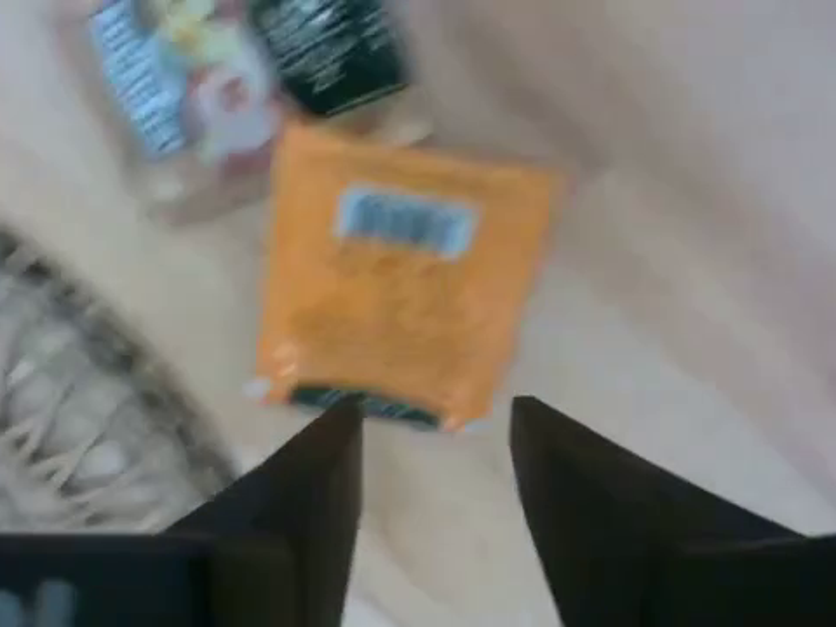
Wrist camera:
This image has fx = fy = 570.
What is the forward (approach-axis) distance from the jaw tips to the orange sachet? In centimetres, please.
about 4.1 centimeters
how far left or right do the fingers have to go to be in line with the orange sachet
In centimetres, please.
left: 0.4 centimeters
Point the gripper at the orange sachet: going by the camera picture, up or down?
up
